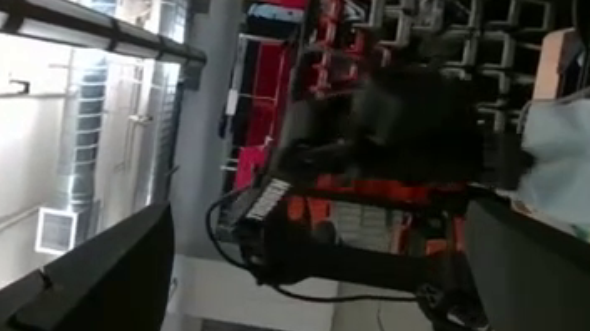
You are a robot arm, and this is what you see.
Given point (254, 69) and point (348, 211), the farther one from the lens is point (254, 69).
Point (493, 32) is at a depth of 2.38 metres.
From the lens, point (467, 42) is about 2.38 metres away.
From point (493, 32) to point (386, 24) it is 0.47 metres.
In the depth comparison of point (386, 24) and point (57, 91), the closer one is point (386, 24).
